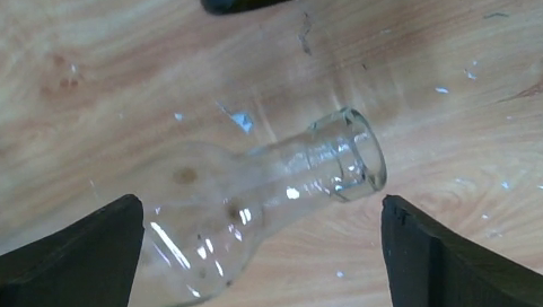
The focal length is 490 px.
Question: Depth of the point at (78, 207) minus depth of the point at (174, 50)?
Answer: About 6 cm

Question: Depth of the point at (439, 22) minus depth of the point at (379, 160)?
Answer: About -3 cm

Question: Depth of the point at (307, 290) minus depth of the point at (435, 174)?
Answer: About 5 cm

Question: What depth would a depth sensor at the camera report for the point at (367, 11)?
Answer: About 17 cm

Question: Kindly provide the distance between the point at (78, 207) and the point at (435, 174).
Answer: About 18 cm

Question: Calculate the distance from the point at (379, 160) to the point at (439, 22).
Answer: About 6 cm

